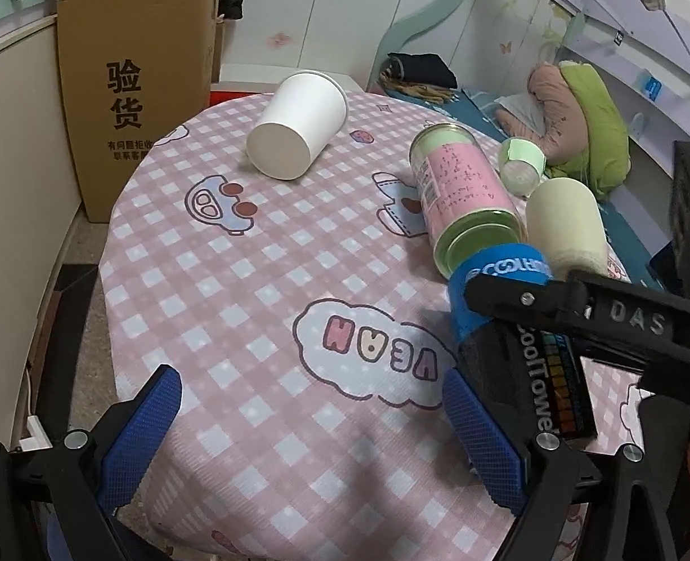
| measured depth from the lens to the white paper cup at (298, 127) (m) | 0.227 |
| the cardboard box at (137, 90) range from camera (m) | 0.715 |
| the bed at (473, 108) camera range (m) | 1.554 |
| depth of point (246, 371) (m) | 0.156 |
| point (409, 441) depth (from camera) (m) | 0.154 |
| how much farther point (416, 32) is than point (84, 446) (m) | 1.300 |
